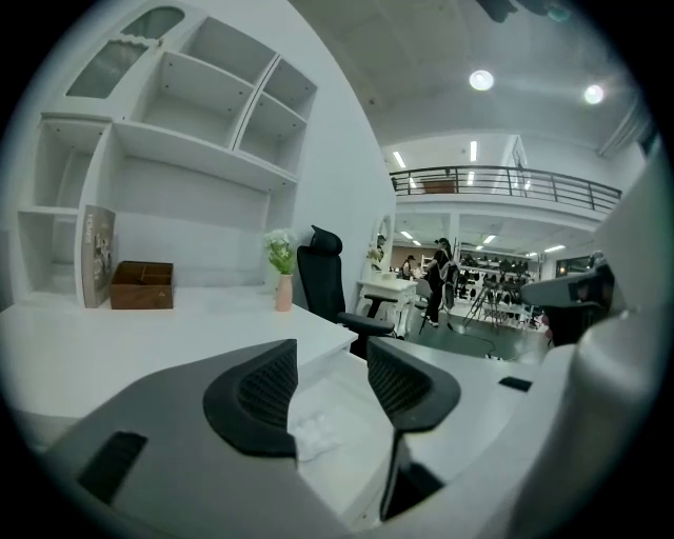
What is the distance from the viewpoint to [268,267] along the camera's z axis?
75.7cm

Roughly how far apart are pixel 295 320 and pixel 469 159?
5.775 m

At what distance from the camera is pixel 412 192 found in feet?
13.088

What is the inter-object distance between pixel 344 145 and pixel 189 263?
4.365ft

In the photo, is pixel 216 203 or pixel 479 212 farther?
pixel 479 212

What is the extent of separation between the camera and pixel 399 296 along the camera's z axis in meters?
1.362

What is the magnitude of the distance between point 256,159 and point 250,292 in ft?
1.705

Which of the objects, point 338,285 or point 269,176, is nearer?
point 269,176

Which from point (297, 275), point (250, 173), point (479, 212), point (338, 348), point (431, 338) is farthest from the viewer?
point (479, 212)

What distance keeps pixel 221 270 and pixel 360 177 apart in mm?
1364

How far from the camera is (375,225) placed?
175.1cm

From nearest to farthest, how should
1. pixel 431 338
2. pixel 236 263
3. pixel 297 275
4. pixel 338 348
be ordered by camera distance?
pixel 338 348 < pixel 236 263 < pixel 297 275 < pixel 431 338

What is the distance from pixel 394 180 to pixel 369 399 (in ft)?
16.138

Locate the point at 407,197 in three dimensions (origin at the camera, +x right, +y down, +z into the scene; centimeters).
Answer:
(190.4, -183.5, 384.7)

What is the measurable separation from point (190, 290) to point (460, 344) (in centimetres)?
298.0

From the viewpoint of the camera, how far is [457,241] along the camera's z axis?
3.055 meters

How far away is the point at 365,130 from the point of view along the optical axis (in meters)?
1.388

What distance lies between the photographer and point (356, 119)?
122.3 centimetres

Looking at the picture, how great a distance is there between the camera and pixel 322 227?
3.431 ft

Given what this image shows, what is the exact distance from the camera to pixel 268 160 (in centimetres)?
68.3

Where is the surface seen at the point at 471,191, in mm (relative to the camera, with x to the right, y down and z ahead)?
(3459, -1915, 3101)

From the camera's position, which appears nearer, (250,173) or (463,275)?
(250,173)

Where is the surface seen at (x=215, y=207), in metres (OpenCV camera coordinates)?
(-0.508, -0.245, 0.555)
